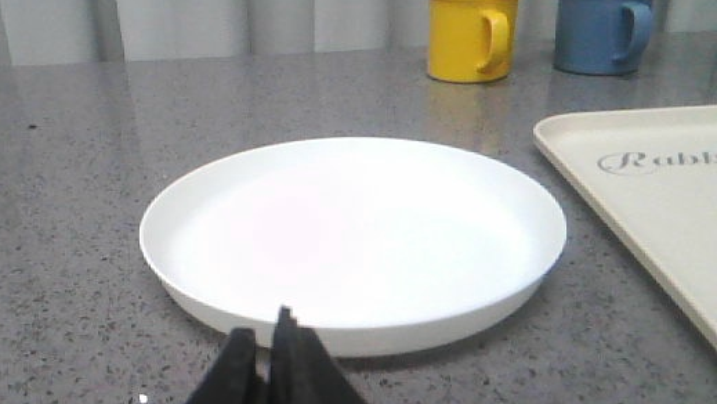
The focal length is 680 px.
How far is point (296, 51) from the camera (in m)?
0.702
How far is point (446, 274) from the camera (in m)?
0.283
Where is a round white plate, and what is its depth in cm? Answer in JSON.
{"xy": [351, 240], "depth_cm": 31.7}
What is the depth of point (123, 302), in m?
0.282
